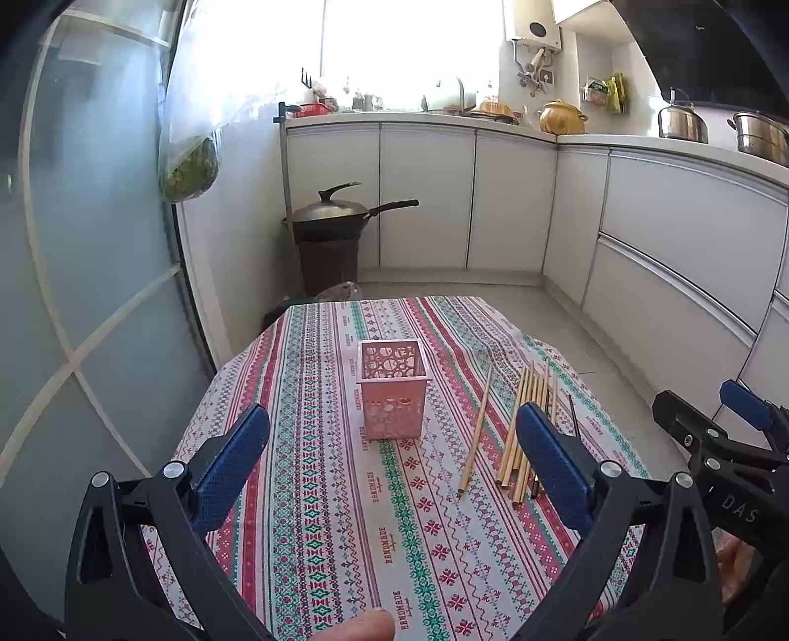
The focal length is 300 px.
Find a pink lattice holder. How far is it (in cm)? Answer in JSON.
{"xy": [395, 406], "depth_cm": 32.7}
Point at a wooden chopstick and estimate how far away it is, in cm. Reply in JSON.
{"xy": [508, 444], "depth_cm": 33.7}
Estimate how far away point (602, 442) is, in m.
0.323
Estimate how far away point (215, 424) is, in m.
0.356
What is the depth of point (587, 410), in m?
0.380
